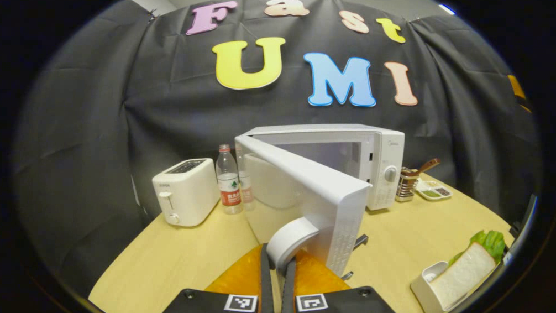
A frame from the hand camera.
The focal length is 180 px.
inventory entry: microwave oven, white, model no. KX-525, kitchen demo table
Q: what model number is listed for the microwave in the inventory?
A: the model number listed is KX-525.
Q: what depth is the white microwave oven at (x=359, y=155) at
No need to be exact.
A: About 453 mm
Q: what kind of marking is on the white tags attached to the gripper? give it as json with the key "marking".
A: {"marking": "black and white square fiducial pattern"}
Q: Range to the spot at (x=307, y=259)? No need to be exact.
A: About 106 mm
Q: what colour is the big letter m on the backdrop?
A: the big letter m is light blue.
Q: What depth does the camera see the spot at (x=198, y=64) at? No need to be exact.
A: About 680 mm
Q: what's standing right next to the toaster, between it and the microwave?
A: a plastic bottle with a red cap is standing next to the toaster.
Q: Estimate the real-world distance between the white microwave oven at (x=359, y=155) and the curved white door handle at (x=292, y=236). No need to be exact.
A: About 409 mm
